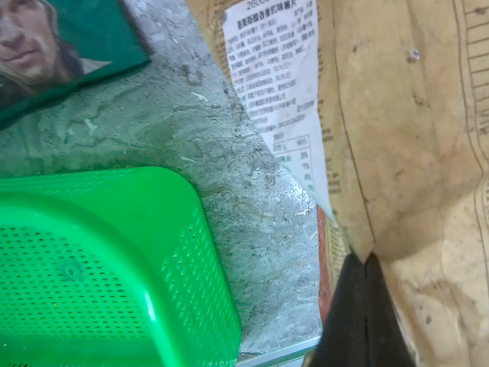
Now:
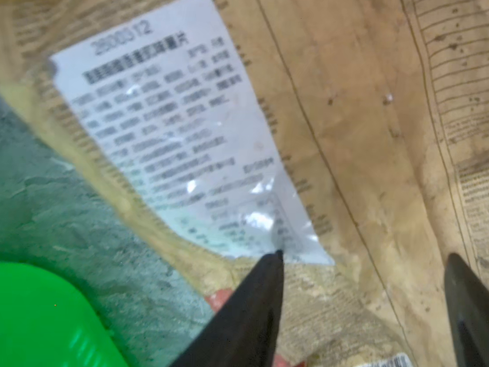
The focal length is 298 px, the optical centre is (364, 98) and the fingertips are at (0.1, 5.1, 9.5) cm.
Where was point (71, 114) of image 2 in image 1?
[224, 49]
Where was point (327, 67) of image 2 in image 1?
[357, 16]
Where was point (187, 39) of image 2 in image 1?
[295, 3]
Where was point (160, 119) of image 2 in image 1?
[266, 58]
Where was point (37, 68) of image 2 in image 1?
[217, 18]
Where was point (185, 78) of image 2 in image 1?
[288, 30]
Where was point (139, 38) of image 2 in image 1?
[271, 0]
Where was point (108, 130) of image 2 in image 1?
[238, 64]
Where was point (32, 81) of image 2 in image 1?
[214, 26]
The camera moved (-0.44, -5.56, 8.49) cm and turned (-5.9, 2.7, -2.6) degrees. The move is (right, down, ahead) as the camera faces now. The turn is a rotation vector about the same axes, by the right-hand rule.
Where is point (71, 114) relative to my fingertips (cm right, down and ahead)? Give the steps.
Match in image 1: (224, 49)
Lens distortion: small
Corrected for the turn = (224, 49) rotated by (5.9, -2.7, 2.6) degrees = (206, 8)
Parallax in x = 206 - 71 = 135 px
Pixels from centre = 206 - 364 = -158 px
Depth = (focal length * move right - pixels from centre * move ahead) / parallax = (298 * (-0.44) - (-158) * 8.49) / 135 = (-131.12 - (-1341.42)) / 135 = 1210.3 / 135 = 9.0 cm
Right of the camera = (x - centre x) * depth / focal length = (71 - 364) * 9.0 / 298 = -8.8 cm
Down from the camera = (y - centre y) * depth / focal length = (114 - 98) * 9.0 / 298 = 0.5 cm
Offset = (right, down, depth) - fingertips = (-8.8, 0.5, 9.0) - (0.1, 5.1, 9.5) = (-8.9, -4.6, -0.5) cm
Would closing now pinch that exact spot? no
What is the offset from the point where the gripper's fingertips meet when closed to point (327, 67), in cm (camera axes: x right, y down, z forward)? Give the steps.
Match in image 1: (357, 16)
Lens distortion: small, but non-square pixels can throw off triangulation
Depth by eye ~ 9.8 cm
Right of the camera = (x - centre x) * depth / focal length = (327 - 364) * 9.8 / 298 = -1.2 cm
Down from the camera = (y - centre y) * depth / focal length = (67 - 98) * 9.8 / 298 = -1.0 cm
Offset = (right, down, depth) - fingertips = (-1.2, -1.0, 9.8) - (0.1, 5.1, 9.5) = (-1.3, -6.1, 0.3) cm
Would closing now pinch that exact spot? no
